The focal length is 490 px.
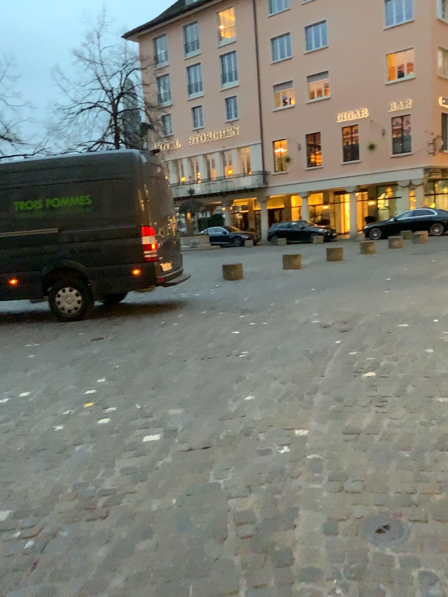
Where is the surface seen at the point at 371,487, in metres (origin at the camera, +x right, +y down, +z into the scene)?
(0.72, 0.96, 2.42)

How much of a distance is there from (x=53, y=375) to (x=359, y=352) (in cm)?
300

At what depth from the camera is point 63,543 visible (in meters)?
2.19

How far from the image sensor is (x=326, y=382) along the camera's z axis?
4.05 meters

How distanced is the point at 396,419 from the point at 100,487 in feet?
6.17

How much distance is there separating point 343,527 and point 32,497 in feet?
5.29

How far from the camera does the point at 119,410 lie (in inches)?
149

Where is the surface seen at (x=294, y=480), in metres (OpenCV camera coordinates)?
(0.37, 0.97, 2.55)

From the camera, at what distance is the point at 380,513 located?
2.20 m

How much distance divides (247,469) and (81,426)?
1.41 m

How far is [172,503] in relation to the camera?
2436mm

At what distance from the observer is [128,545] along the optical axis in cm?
213

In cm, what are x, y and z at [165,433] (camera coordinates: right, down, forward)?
(-38, 95, 330)

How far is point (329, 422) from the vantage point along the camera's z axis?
3.26 m

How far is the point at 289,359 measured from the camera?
4781mm

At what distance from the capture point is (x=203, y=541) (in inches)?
83.3

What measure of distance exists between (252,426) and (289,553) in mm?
1304
